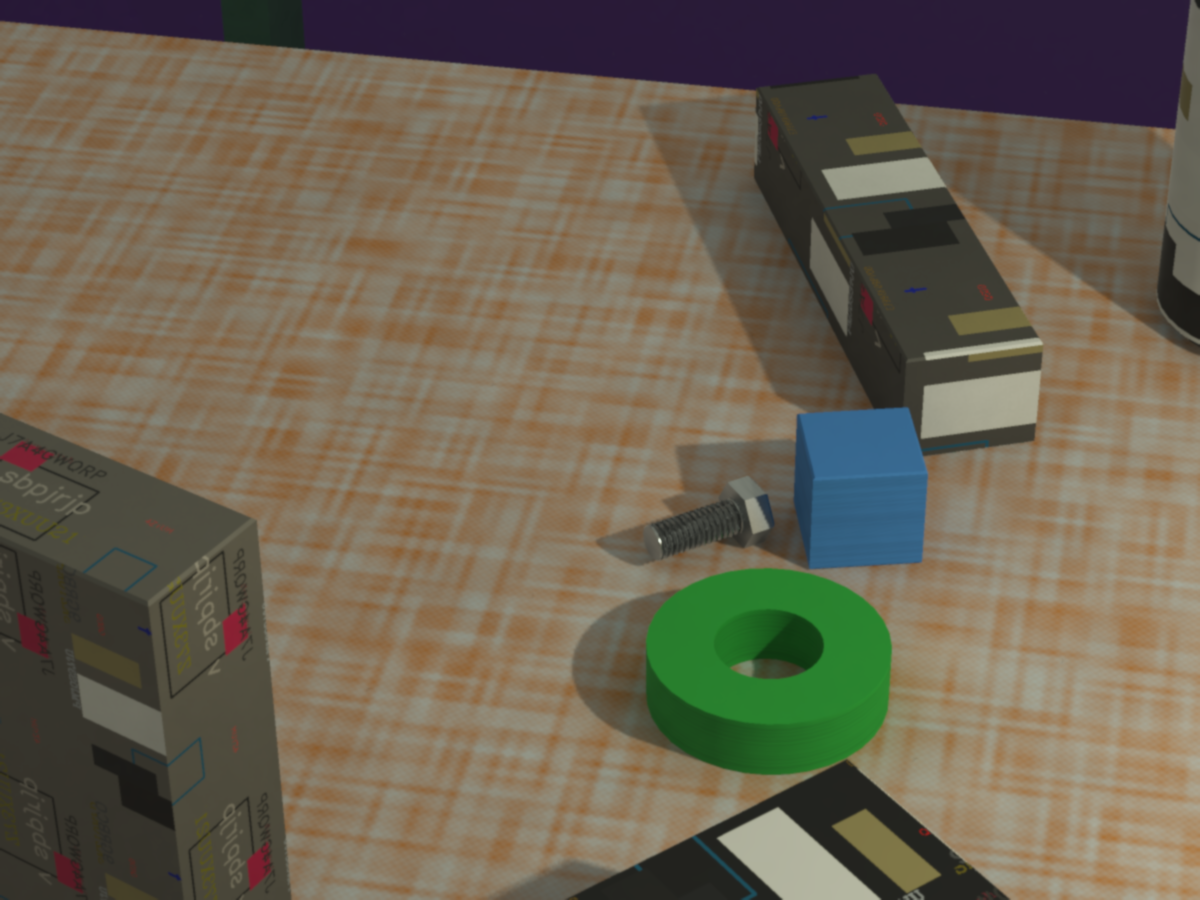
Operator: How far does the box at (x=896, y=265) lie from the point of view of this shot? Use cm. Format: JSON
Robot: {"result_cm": 100.9}
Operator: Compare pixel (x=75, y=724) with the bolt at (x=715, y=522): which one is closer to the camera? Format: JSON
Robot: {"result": "pixel (x=75, y=724)"}
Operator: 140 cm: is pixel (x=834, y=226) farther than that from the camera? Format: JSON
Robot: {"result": false}
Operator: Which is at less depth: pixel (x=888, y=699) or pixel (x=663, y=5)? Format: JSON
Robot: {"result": "pixel (x=888, y=699)"}
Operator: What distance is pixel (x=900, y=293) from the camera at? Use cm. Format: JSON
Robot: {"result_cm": 99.5}
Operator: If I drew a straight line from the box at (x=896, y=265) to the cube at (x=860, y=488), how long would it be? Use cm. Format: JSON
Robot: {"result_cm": 11.4}
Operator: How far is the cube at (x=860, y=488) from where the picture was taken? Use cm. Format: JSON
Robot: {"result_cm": 92.3}
